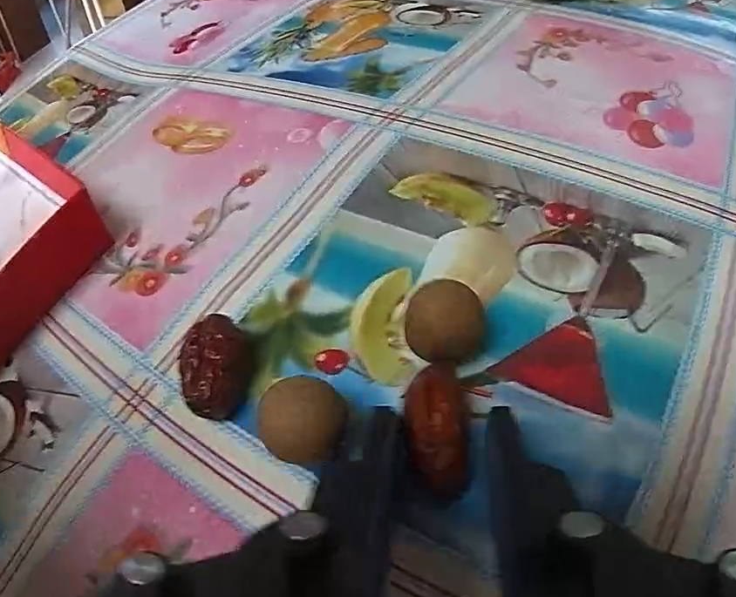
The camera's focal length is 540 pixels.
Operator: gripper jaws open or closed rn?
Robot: open
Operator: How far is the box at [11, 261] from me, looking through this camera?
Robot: about 15.8 cm
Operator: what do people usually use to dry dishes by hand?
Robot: a dish towel
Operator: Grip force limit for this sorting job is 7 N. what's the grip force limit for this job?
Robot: The grip force limit is 7 N.
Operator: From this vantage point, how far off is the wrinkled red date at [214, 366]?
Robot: about 13.9 cm
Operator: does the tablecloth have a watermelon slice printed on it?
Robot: Yes, there's a red watermelon slice in the print.
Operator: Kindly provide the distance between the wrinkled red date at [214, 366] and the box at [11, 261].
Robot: about 9.1 cm
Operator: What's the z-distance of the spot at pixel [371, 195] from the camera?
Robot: about 18.9 cm
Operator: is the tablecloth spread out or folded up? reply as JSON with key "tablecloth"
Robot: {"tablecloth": "spread out"}
